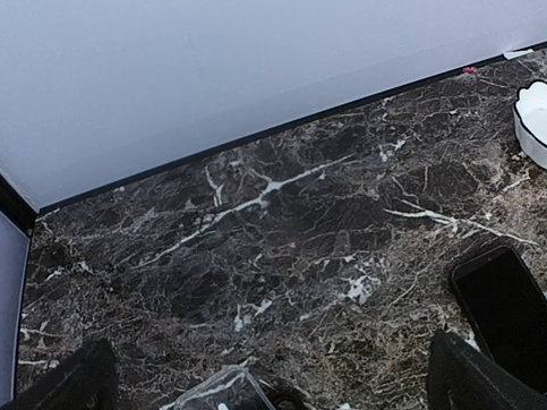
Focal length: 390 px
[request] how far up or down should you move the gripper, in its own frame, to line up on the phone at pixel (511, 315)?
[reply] Shift 15.0 centimeters down.
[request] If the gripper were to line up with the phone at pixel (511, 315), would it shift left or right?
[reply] It's right for the phone at pixel (511, 315).
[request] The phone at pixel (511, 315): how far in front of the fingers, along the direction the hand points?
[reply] Looks like 13.3 centimeters.
